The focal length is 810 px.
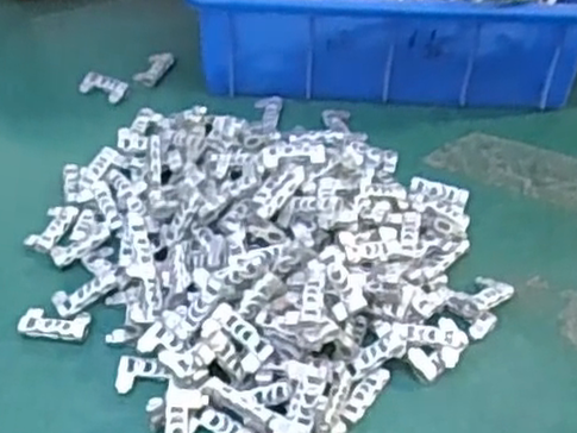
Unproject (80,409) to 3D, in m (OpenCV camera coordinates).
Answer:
(-0.087, 0.081, 0.339)

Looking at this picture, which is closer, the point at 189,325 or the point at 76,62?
the point at 189,325

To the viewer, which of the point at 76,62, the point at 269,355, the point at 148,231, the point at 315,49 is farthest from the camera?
the point at 76,62

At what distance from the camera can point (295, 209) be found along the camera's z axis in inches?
14.70

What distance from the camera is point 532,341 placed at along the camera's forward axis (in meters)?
0.372

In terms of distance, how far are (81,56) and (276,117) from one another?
14.6 centimetres

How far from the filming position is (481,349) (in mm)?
366

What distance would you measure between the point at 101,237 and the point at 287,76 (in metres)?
0.160

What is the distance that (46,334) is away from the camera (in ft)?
1.182

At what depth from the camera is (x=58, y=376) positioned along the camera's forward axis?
34.9 centimetres

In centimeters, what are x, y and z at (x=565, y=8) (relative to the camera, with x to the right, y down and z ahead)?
(15.4, -11.5, 45.6)

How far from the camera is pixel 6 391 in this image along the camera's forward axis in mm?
343

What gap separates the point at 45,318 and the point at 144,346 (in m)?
0.055

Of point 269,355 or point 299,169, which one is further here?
point 299,169

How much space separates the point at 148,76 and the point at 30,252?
0.508 feet

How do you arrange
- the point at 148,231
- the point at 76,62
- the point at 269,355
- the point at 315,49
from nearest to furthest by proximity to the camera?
the point at 269,355 → the point at 148,231 → the point at 315,49 → the point at 76,62

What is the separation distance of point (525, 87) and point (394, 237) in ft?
0.531

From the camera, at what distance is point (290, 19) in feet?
1.513

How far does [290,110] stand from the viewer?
0.492m

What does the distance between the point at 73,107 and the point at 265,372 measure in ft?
0.767

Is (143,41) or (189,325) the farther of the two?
(143,41)

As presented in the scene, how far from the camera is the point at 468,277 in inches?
15.58

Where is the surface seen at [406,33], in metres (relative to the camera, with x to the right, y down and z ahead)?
(0.067, -0.104, 0.466)
